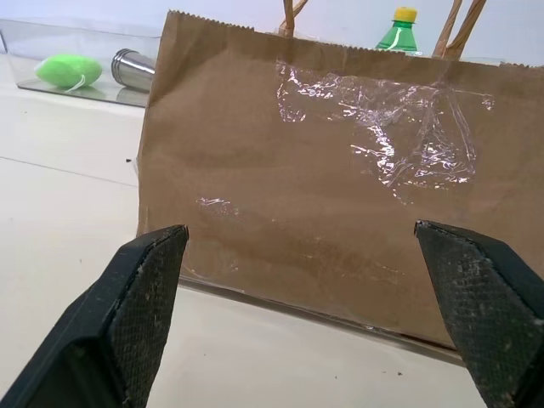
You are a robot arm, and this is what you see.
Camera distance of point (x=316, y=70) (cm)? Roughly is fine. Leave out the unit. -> 17
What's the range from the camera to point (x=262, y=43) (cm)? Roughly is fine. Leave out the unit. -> 17
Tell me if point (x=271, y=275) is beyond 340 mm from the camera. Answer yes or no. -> no
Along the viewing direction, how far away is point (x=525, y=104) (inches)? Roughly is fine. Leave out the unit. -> 6
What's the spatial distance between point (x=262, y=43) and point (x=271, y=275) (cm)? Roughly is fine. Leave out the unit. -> 12
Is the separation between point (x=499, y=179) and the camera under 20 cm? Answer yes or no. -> yes
